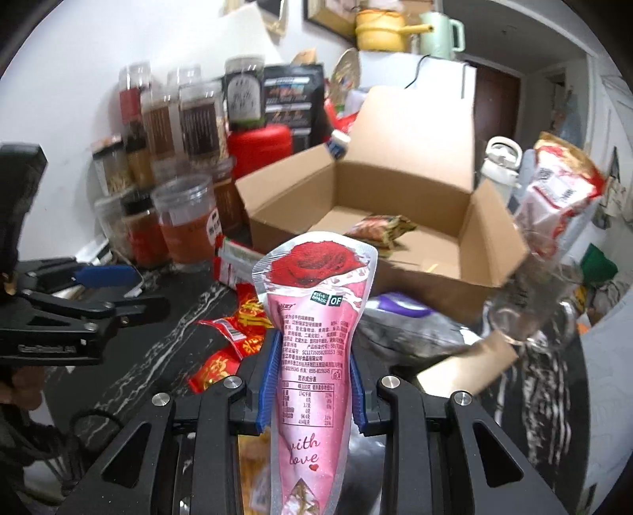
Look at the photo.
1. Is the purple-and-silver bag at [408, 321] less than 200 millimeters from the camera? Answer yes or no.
Yes
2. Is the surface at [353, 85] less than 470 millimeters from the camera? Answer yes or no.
No
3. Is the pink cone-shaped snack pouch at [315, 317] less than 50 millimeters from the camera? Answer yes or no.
No
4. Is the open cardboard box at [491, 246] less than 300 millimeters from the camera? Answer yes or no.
Yes
